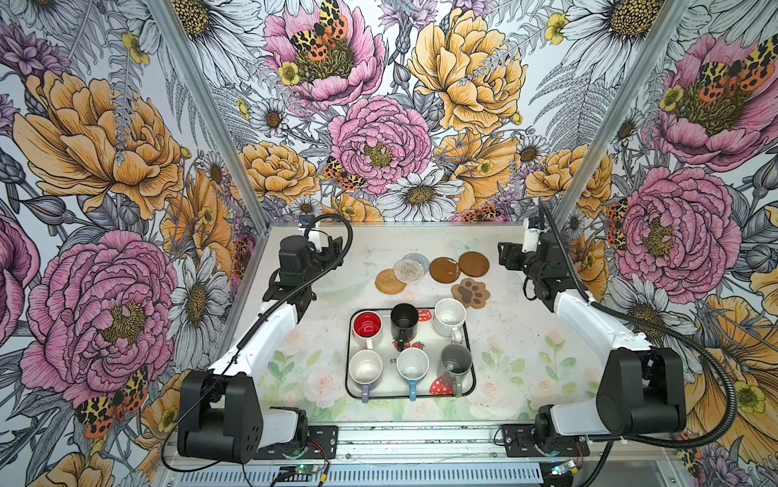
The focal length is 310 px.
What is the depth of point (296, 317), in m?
0.605
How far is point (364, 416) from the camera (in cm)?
79.1
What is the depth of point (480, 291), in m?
1.037
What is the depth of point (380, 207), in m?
1.233
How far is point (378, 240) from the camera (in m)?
1.247
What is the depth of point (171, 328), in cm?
77.0
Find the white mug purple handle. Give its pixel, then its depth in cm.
(366, 366), 86.0 cm
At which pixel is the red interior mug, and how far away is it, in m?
(367, 324), 0.932 m
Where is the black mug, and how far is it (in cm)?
(404, 317), 92.1 cm
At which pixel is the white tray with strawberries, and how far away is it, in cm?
(375, 365), 85.4 cm
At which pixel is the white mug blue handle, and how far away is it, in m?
(413, 365), 0.857 m
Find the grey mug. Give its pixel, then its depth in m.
(456, 360), 0.849 m
